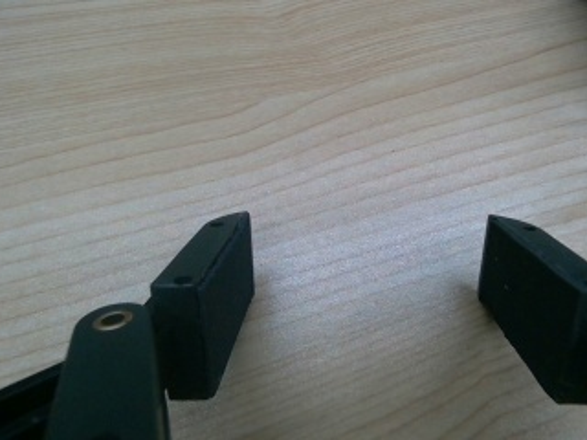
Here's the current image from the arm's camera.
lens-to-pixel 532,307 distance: 71 mm
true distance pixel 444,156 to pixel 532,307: 69 mm
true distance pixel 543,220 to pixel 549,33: 94 mm
